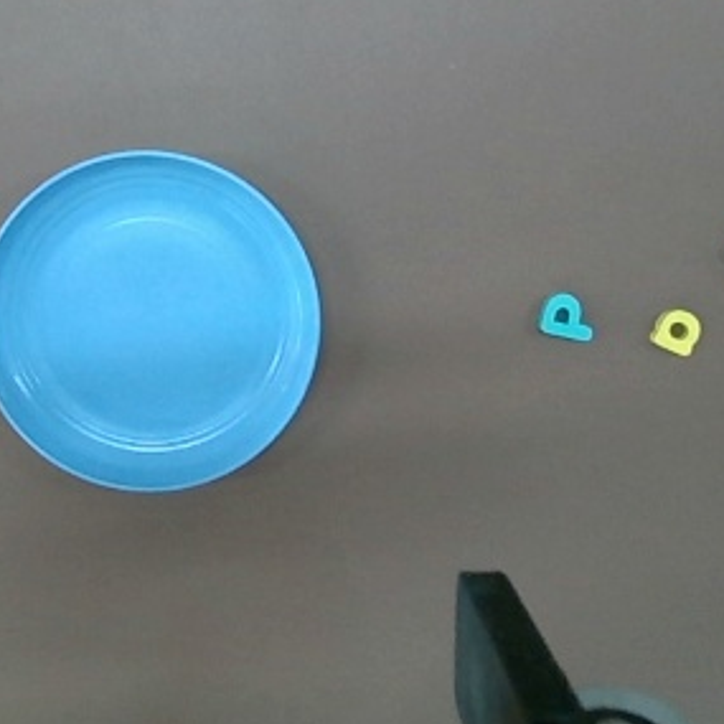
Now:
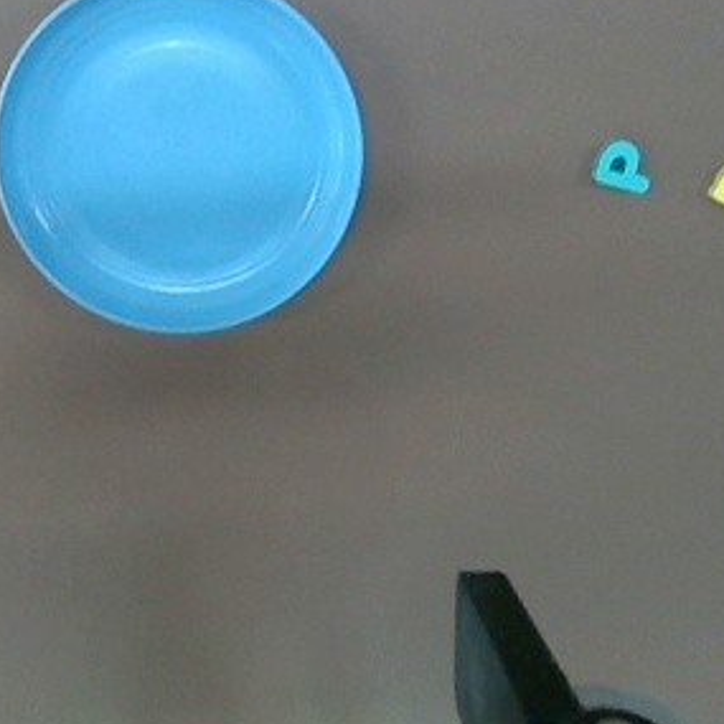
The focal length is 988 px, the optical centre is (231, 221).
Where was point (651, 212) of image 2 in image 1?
[598, 359]
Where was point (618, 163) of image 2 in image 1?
[562, 314]
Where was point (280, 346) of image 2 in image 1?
[253, 502]
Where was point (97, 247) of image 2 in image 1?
[75, 412]
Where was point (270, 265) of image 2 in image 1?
[239, 423]
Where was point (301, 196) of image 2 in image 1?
[265, 357]
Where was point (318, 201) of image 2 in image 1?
[282, 361]
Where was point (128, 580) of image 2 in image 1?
out of view
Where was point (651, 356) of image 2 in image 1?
[612, 500]
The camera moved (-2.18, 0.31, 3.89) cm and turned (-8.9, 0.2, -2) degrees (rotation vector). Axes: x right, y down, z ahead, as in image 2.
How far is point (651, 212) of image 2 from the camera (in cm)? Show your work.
Same point in image 1: (598, 359)
Lens distortion: small
Without the rotation = (598, 359) rotated by (8.9, -0.2, 2) degrees = (588, 217)
Disparity in x = 588 − 651 = -63 px
Pixels from centre = 588 − 231 = 357 px
Depth = (focal length × move right − pixels from centre × move ahead) ÷ disparity = (988 × (-2.18) − 357 × 3.89) ÷ (-63) = (-2153.84 − 1388.73) ÷ (-63) = -3542.57 ÷ (-63) = 56.2 cm
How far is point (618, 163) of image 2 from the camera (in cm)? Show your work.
Same point in image 1: (562, 314)
Lens distortion: small
Without the rotation = (562, 314) rotated by (8.9, -0.2, 2) degrees = (556, 172)
Disparity in x = 556 − 618 = -62 px
Pixels from centre = 556 − 231 = 325 px
Depth = (focal length × move right − pixels from centre × move ahead) ÷ disparity = (988 × (-2.18) − 325 × 3.89) ÷ (-62) = (-2153.84 − 1264.25) ÷ (-62) = -3418.09 ÷ (-62) = 55.1 cm
